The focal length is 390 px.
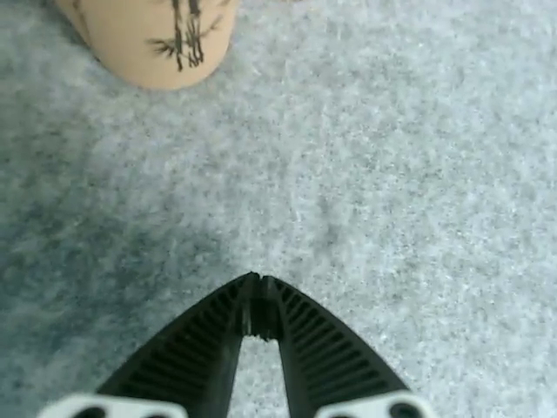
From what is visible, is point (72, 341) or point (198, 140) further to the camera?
point (198, 140)

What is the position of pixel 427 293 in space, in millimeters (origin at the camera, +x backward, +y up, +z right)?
(-156, -33, 56)

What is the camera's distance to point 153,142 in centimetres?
14.1

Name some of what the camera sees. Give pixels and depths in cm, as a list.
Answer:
- cup (152, 35): 11.5 cm

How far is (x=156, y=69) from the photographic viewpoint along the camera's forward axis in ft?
0.434

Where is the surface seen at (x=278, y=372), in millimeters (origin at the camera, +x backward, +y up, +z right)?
(-137, -57, -3)

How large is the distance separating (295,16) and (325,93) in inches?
1.41

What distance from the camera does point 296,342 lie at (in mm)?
95

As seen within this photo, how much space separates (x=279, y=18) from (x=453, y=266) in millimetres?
125

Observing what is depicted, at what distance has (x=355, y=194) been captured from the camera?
0.516 feet

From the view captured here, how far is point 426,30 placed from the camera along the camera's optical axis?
18.4 cm

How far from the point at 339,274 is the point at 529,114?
0.414ft

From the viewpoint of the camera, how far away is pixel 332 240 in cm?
15.1

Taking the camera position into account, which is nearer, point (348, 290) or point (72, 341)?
point (72, 341)

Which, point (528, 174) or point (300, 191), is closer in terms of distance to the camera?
point (300, 191)

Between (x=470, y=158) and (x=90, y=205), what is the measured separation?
154 millimetres

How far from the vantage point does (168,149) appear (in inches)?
5.58

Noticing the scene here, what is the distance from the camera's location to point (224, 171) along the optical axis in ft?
0.476
